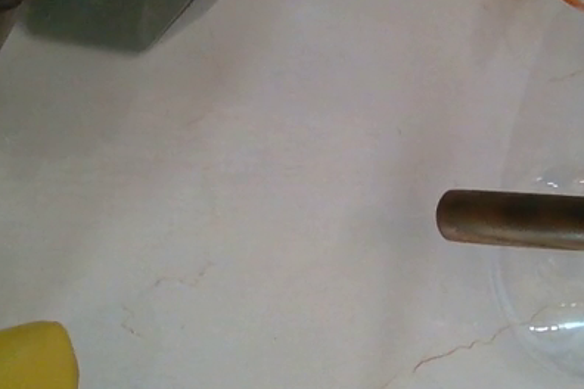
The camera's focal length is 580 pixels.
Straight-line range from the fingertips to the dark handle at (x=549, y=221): 14.0 cm.
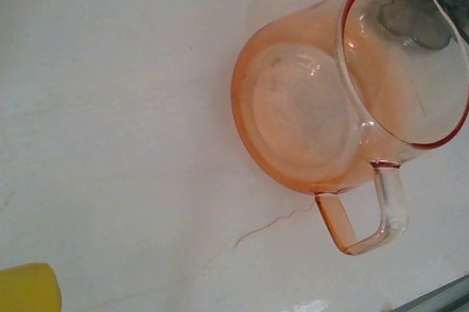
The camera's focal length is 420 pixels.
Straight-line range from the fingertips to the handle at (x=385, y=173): 9.6 cm.
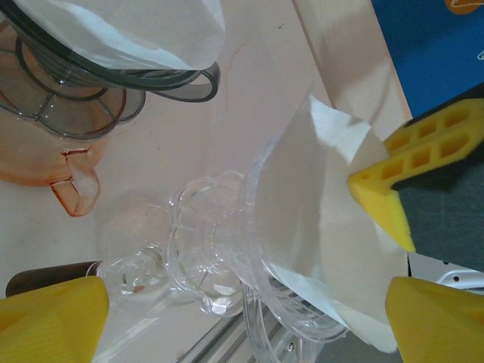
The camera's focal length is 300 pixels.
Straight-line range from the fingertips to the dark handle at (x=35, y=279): 14.8 cm.
